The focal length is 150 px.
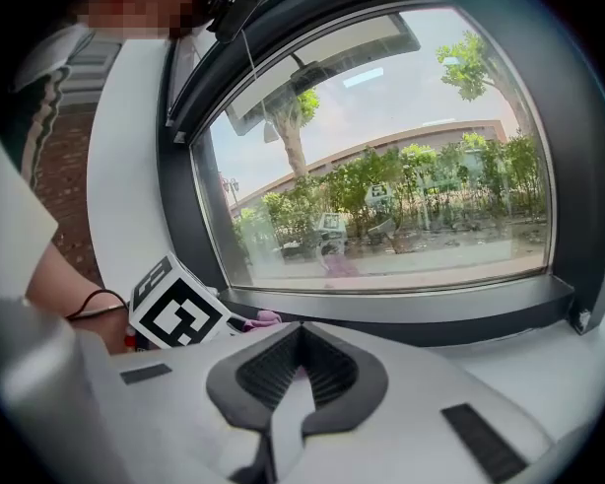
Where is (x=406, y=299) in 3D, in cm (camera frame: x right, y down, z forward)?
(17.0, 9.3, 20.4)

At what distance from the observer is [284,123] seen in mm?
295

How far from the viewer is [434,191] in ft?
0.605

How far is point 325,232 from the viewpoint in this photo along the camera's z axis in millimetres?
300

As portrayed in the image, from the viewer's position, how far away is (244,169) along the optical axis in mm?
383

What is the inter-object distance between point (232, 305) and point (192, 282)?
0.332 m

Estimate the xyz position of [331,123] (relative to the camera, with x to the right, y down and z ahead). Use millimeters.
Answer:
(56, -234, 248)

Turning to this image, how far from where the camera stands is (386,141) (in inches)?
8.20

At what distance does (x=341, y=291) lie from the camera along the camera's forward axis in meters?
0.288

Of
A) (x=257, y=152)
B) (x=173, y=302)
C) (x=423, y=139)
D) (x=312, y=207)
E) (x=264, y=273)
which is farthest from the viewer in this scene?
(x=264, y=273)

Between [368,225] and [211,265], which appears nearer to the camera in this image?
[368,225]

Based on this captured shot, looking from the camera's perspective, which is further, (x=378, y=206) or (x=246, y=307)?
(x=246, y=307)

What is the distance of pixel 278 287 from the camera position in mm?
394

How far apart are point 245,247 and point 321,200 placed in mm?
282

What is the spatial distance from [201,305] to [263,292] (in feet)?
0.998

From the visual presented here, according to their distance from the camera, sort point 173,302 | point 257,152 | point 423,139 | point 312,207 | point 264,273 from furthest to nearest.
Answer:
point 264,273, point 257,152, point 312,207, point 423,139, point 173,302

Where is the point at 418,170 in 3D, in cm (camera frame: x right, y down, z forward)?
(18.6, -11.8, 19.2)

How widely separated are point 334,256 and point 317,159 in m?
0.202

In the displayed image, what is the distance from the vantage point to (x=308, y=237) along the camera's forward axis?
32.3 centimetres

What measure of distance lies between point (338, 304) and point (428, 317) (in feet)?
0.484

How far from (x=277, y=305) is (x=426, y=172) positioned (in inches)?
14.75

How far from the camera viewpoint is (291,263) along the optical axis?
0.362 m

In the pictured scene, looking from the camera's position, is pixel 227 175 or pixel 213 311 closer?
pixel 213 311
